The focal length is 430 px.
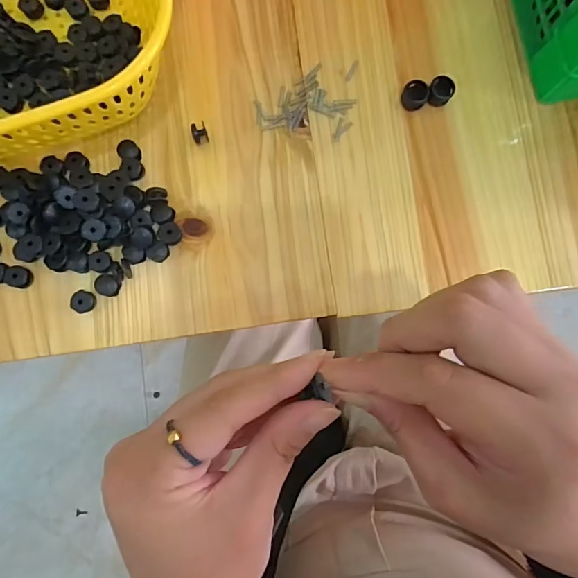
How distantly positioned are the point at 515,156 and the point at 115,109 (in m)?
0.252

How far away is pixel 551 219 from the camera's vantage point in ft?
0.937

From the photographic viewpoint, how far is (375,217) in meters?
0.284

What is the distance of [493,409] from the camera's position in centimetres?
13.0

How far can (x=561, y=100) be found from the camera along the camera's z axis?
0.291 metres

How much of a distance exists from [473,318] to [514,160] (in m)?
0.205

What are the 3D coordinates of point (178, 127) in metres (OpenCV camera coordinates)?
(-0.073, -0.107, 0.285)

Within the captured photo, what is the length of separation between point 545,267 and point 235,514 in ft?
0.809

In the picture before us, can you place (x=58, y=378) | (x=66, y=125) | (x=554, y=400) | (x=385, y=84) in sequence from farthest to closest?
(x=58, y=378), (x=385, y=84), (x=66, y=125), (x=554, y=400)

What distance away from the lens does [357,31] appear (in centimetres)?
29.7

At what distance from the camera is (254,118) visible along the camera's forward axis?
0.288m

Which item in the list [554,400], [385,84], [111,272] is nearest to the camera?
[554,400]

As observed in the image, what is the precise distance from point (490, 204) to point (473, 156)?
34 millimetres

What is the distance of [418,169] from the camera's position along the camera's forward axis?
0.288 metres

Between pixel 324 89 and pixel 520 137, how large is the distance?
0.136 metres

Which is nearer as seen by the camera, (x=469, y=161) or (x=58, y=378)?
(x=469, y=161)

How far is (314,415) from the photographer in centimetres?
16.1

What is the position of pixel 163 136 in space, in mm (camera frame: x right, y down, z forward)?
(-83, -101, 284)

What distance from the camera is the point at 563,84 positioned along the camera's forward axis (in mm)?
274

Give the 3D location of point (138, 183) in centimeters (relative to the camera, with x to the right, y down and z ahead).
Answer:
(-9.6, -6.8, 27.7)

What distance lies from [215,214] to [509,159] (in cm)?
20.0

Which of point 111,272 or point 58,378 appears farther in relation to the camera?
point 58,378

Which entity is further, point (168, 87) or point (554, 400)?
point (168, 87)
